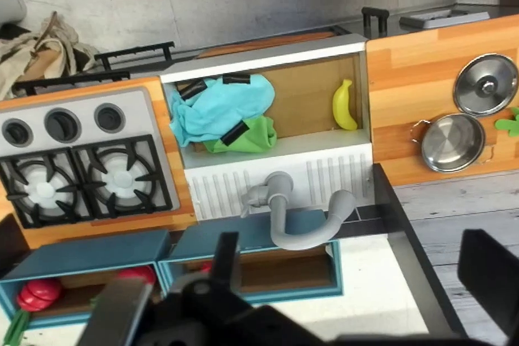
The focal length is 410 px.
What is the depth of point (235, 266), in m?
0.13
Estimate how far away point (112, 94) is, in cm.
66.3
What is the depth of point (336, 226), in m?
0.58
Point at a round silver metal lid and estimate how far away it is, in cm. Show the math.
Location: (486, 85)
Endpoints: (454, 85), (518, 85)
Apparent size = 518 - 454 = 64 px
Physical size ≈ 9.5 cm
Depth = focal length × physical size / apparent size = 410 × 9.5 / 64 = 60.9 cm
